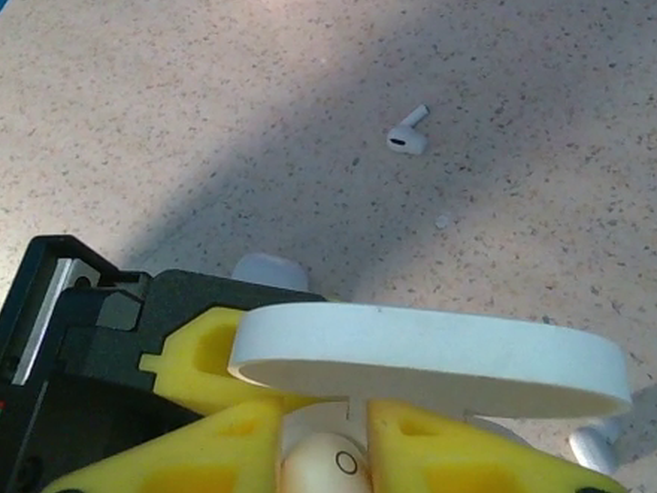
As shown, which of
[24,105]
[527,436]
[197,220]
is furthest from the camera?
[24,105]

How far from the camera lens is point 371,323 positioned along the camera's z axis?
0.253 ft

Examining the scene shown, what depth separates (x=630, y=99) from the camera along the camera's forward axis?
0.301 meters

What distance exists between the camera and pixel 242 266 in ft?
1.076

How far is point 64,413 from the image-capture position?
0.393ft

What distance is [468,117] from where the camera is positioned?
32.8 cm

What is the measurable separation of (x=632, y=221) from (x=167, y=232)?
0.870 ft

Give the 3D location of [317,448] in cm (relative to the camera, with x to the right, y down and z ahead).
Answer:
(-0.2, 3.3, 9.8)

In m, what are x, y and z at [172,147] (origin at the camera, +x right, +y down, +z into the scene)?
(-0.107, -0.068, 0.394)

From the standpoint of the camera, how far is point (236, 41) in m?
0.405

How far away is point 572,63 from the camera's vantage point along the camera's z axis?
12.51 inches

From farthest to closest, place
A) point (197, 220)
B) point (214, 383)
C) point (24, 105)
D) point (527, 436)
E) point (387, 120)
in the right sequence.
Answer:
point (24, 105)
point (197, 220)
point (387, 120)
point (527, 436)
point (214, 383)

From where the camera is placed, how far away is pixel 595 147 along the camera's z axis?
300 millimetres

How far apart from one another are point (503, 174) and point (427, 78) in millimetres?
78

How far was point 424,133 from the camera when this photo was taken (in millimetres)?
334

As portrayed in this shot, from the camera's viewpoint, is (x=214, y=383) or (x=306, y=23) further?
(x=306, y=23)

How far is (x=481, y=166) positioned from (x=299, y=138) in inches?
4.46

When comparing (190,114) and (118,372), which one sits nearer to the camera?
(118,372)

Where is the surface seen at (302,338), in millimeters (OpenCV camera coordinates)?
(-4, 12, 79)

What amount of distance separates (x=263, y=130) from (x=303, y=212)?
0.067 metres

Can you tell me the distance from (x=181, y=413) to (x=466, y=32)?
0.297 meters
